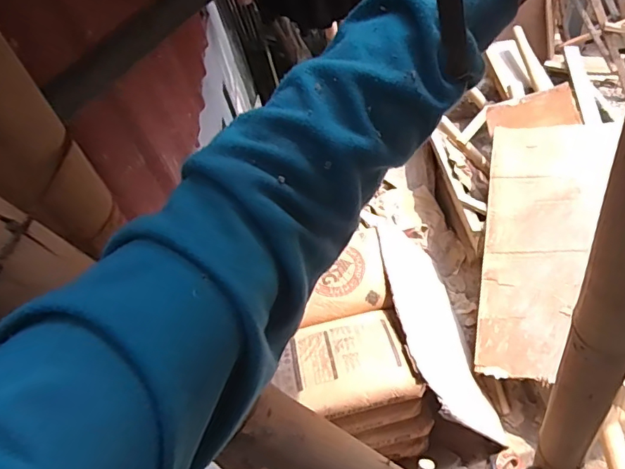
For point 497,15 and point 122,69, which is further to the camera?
point 122,69

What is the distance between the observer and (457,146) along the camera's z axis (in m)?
2.616

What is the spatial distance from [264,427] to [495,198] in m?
1.930

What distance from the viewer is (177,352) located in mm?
213

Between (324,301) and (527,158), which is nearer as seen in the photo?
(324,301)

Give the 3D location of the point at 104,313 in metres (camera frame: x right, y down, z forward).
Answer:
(-0.076, 0.029, 0.212)

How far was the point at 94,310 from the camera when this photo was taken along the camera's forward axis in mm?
211

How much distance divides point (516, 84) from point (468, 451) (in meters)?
1.752

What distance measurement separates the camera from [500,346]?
197.2 centimetres

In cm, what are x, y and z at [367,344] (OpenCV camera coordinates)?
(20.6, 37.2, 171.4)

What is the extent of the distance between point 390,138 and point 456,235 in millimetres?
2360

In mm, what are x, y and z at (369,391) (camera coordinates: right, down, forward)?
(197, 497, 1603)

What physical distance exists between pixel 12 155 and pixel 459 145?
250.1 cm

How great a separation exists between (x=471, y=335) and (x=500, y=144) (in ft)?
3.026

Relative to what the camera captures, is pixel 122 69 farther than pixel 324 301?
No

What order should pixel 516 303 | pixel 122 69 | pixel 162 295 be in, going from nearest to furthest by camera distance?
pixel 162 295, pixel 122 69, pixel 516 303

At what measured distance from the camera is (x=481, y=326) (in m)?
2.032

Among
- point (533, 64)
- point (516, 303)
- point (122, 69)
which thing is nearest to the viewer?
point (122, 69)

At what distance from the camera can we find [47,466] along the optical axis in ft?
0.591

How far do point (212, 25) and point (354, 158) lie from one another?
2465mm

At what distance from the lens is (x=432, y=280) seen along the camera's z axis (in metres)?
2.311

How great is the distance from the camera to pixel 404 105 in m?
0.262

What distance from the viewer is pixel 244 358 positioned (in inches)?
9.72
